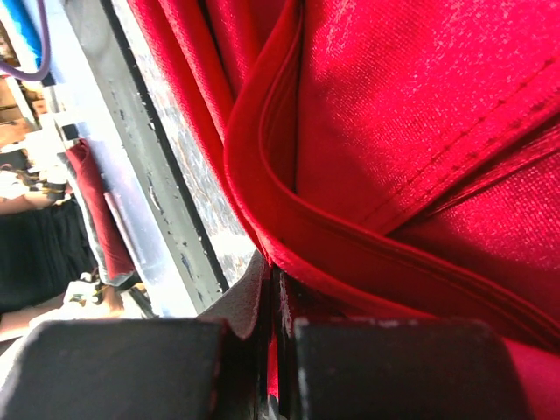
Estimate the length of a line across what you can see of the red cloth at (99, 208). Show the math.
Physical size ≈ 25.1 cm
Edge pixels: (77, 143), (122, 274)
Apparent size = √((122 - 77)² + (274 - 143)²) = 139 px
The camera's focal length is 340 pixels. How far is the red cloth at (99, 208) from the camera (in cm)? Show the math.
Distance = focal length × physical size / apparent size = 340 × 25.1 / 139 = 61.4 cm
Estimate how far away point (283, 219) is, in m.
0.093
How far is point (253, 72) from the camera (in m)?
0.090
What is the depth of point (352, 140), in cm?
8.6
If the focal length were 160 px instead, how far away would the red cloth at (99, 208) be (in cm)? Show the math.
Distance = focal length × physical size / apparent size = 160 × 25.1 / 139 = 28.9 cm
